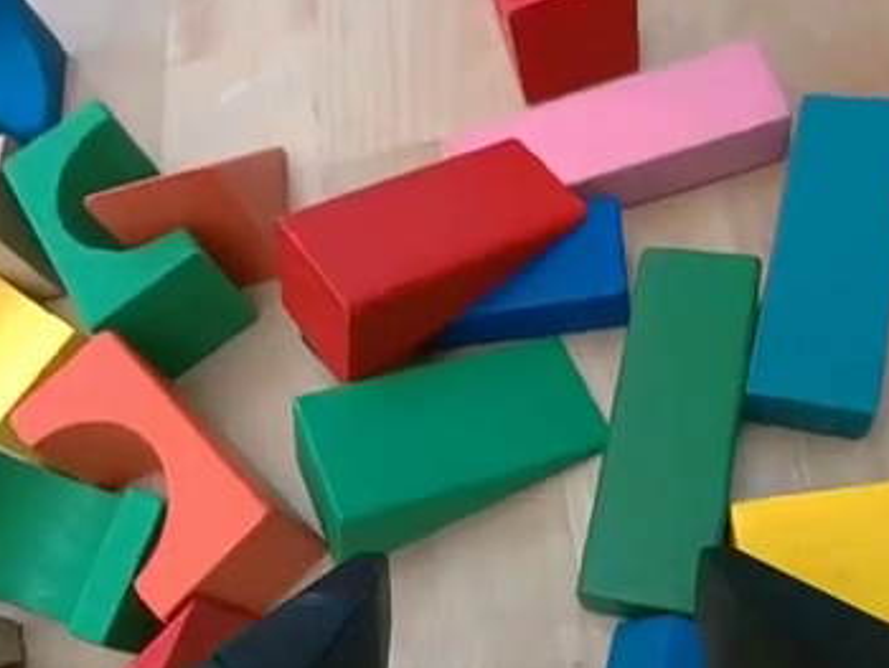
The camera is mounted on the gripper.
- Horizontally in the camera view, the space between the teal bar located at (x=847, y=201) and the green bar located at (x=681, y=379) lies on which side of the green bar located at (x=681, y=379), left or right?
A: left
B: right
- B
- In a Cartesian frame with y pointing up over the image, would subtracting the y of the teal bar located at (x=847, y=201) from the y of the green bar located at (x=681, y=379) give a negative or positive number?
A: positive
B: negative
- B
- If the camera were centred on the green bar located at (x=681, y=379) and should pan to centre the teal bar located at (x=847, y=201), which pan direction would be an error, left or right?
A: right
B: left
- B
